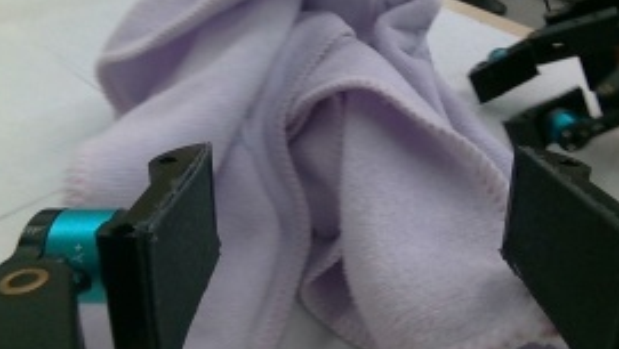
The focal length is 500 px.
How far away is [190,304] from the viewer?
0.282ft

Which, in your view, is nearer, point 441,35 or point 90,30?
point 90,30

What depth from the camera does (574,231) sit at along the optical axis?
79 millimetres

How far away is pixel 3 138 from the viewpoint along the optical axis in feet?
0.699

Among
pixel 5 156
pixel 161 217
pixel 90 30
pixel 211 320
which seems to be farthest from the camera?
pixel 90 30

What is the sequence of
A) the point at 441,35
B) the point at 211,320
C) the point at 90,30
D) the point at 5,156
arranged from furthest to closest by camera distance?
1. the point at 441,35
2. the point at 90,30
3. the point at 5,156
4. the point at 211,320

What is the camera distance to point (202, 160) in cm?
9.1

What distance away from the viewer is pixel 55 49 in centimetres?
27.9

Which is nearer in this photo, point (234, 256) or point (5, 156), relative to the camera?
point (234, 256)

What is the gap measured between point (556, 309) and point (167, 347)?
63mm

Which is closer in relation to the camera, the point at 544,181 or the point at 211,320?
the point at 544,181

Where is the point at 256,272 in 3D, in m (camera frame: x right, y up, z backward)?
(-0.016, -0.031, -0.158)

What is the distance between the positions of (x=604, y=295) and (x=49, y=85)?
0.257m

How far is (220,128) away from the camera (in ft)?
0.440

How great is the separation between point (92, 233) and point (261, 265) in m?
0.088

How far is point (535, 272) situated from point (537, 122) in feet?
0.559

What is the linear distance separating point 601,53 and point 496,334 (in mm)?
242

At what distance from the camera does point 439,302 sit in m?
0.100

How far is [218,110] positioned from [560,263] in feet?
0.296

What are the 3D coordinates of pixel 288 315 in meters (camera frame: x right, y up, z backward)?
(-0.007, -0.046, -0.163)

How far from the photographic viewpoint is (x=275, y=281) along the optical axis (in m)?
0.162

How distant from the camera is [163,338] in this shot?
0.074m

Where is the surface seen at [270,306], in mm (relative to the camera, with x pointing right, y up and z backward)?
(-12, -42, -159)
